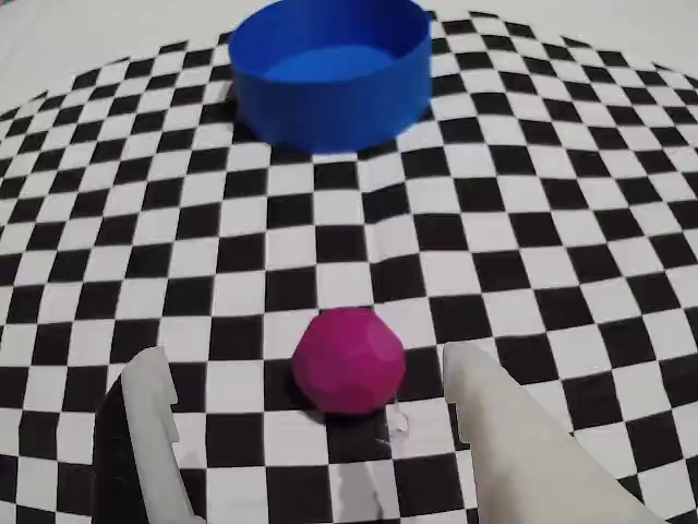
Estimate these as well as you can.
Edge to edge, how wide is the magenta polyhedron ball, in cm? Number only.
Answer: 3.3
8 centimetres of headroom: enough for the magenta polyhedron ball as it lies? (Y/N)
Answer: Y.
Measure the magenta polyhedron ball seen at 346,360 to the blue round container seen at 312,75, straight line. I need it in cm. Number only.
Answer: 19.7
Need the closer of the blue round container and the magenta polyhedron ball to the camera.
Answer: magenta polyhedron ball
